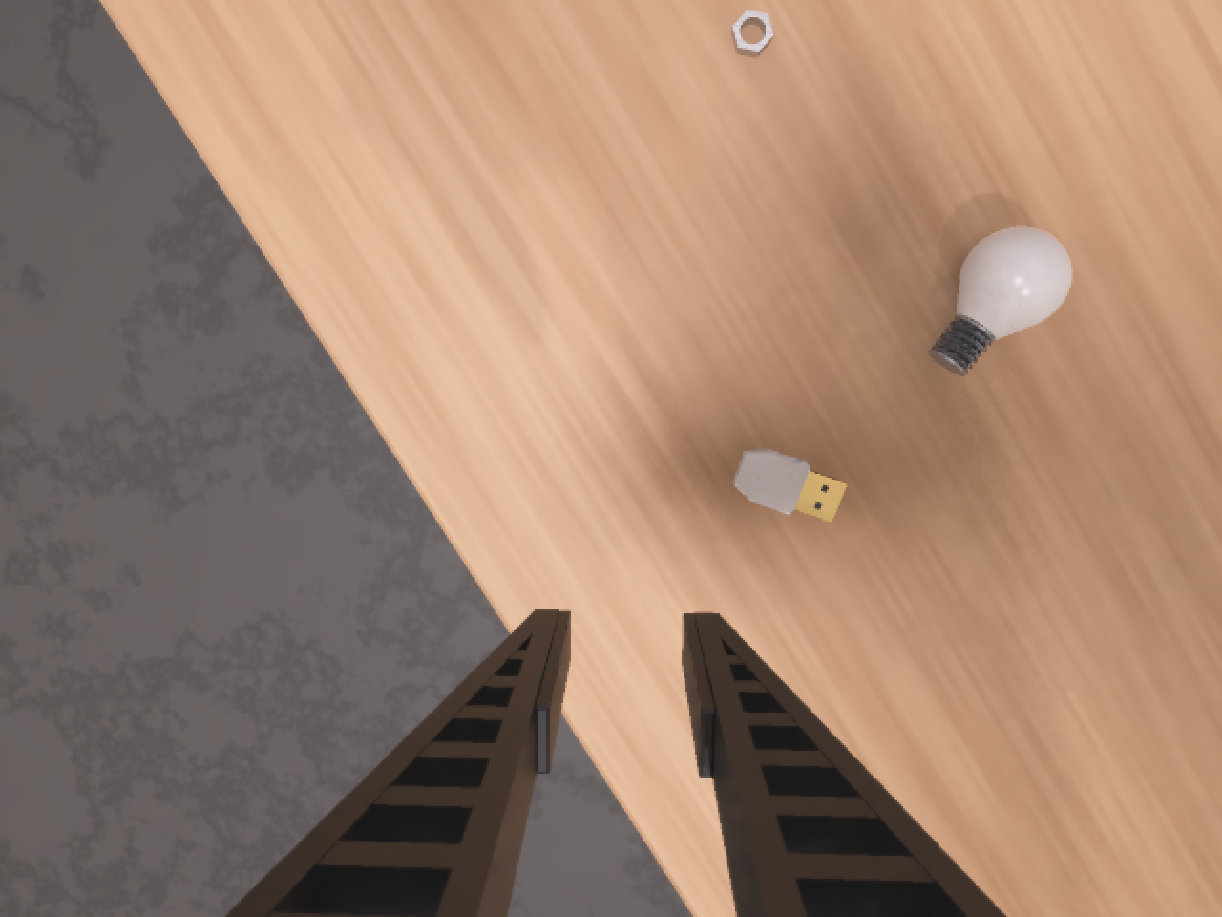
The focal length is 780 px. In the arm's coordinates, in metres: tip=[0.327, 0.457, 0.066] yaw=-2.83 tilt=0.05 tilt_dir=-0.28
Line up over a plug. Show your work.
Plug: pixel (787, 484)
Where the gripper would land: (639, 525)
Error right in the picture ≈ 0.042 m
Error up in the picture ≈ 0.015 m
Picture right, in the arm's axes = (cos(yaw), sin(yaw)) = (cos(-2.83), sin(-2.83)) = (-0.952, -0.307)
Picture up, in the arm's axes = (-sin(yaw), cos(yaw)) = (0.307, -0.952)
Move = error right · picture right + error up · picture up = 0.042 · (-0.952, -0.307) + 0.015 · (0.307, -0.952) = (-0.035, -0.027) m
Goal = tip + move = (0.327, 0.457) + (-0.035, -0.027) = (0.292, 0.430) m
Distance to move = √((-0.035)² + (-0.027)²) = 0.044 m
Lined up before the move (within 0.02 m)? 0.044 ≥ 0.02, so no
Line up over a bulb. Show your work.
Bulb: pixel (1003, 293)
Where the gripper would land: (639, 525)
Error right in the picture ≈ 0.090 m
Error up in the picture ≈ 0.067 m
Picture right, in the arm's axes = (cos(yaw), sin(yaw)) = (cos(-2.83), sin(-2.83)) = (-0.952, -0.307)
Picture up, in the arm's axes = (-sin(yaw), cos(yaw)) = (0.307, -0.952)
Move = error right · picture right + error up · picture up = 0.090 · (-0.952, -0.307) + 0.067 · (0.307, -0.952) = (-0.065, -0.091) m
Goal = tip + move = (0.327, 0.457) + (-0.065, -0.091) = (0.262, 0.366) m
Distance to move = √((-0.065)² + (-0.091)²) = 0.112 m
Lined up before the move (within 0.02 m)? 0.112 ≥ 0.02, so no
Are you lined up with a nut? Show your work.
Nut: pixel (757, 21)
Where the gripper would land: (639, 525)
Error right in the picture ≈ 0.029 m
Error up in the picture ≈ 0.140 m
Picture right, in the arm's axes = (cos(yaw), sin(yaw)) = (cos(-2.83), sin(-2.83)) = (-0.952, -0.307)
Picture up, in the arm's axes = (-sin(yaw), cos(yaw)) = (0.307, -0.952)
Move = error right · picture right + error up · picture up = 0.029 · (-0.952, -0.307) + 0.140 · (0.307, -0.952) = (0.015, -0.142) m
Goal = tip + move = (0.327, 0.457) + (0.015, -0.142) = (0.342, 0.315) m
Distance to move = √(0.015² + (-0.142)²) = 0.143 m
Lined up (within 0.02 m)? 0.143 ≥ 0.02, so no
